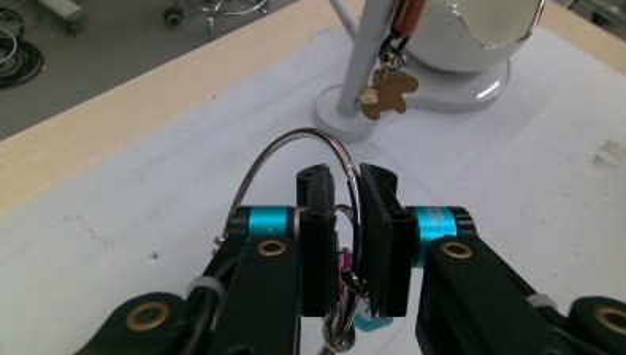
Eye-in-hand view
Taking depth into account, the surface at 7,102 and the surface at 125,45 are 392 mm apart.
The distance of the surface at 105,346 from the surface at 411,140 is about 298 mm.
Measured from the camera, the closer of the surface at 57,324 and the surface at 125,45 is the surface at 57,324.
Taking depth into account, the surface at 599,102 and the surface at 57,324 are 533 mm apart.
Of the surface at 7,102 and the surface at 577,137, the shallower in depth is the surface at 577,137.
